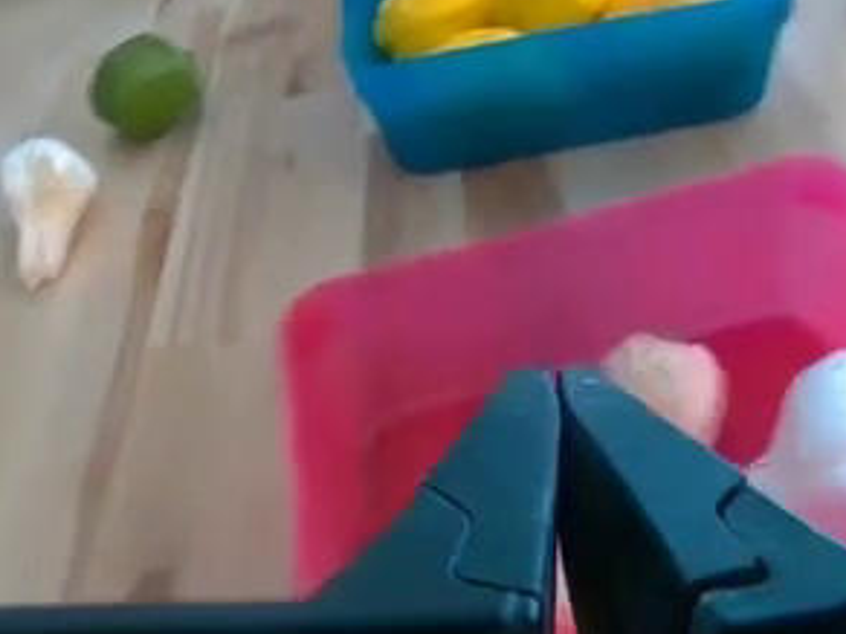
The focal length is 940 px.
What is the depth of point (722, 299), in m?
0.33
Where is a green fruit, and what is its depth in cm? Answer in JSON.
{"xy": [149, 82], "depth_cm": 45.0}
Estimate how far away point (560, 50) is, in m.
0.37
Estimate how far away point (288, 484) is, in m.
0.32
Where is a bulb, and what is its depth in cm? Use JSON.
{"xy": [44, 172], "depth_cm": 41.1}
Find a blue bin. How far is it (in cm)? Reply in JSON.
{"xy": [624, 79], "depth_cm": 38.6}
